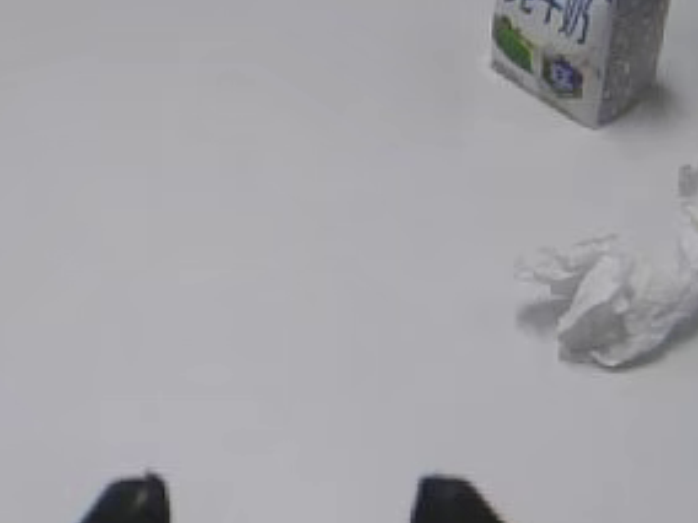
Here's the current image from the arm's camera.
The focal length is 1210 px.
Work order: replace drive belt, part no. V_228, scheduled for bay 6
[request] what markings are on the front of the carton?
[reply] It has dark blue Chinese characters with a green patch and a dark blue emblem below them.
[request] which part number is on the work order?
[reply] The part number is V_228.
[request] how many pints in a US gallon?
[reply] 8 pints
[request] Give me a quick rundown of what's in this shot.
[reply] A printed milk carton and a crumpled white tissue sit on a plain light surface, with two dark gripper tips at the bottom edge.
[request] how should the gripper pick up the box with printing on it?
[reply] Grip it gently by opposite sides and keep it upright, since it could be crushed or leak.
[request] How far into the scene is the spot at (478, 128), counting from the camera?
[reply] 52 cm
